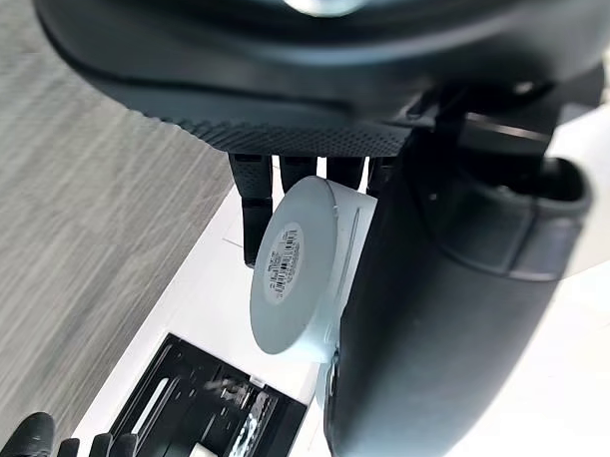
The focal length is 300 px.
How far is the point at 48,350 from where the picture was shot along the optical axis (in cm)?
87.8

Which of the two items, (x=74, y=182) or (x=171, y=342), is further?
(x=171, y=342)

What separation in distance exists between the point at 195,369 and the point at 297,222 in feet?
3.840

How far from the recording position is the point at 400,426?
6.0 cm

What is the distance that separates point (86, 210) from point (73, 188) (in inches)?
2.81

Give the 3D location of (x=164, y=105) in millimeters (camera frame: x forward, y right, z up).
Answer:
(55, -24, 22)

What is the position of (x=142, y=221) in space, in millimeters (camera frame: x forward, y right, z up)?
(1007, -528, 24)

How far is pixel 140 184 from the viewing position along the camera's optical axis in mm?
953

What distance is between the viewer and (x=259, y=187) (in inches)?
5.53

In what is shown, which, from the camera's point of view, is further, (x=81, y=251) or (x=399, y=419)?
(x=81, y=251)

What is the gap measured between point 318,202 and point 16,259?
0.924 meters

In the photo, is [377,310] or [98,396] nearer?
[377,310]

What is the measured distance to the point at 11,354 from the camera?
2.576 feet

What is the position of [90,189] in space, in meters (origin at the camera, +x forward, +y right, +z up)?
(0.821, -0.561, 0.103)

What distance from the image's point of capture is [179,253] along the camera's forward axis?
1234 mm

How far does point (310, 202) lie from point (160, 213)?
42.48 inches

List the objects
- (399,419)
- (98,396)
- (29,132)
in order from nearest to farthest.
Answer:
(399,419) < (29,132) < (98,396)

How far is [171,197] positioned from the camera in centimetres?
108.2

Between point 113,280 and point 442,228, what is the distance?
1.154 metres

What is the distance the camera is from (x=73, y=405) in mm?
1040

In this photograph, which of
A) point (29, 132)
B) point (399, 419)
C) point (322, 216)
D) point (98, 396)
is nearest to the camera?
point (399, 419)

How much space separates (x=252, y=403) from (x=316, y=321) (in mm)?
1112

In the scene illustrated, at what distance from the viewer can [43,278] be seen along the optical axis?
797mm
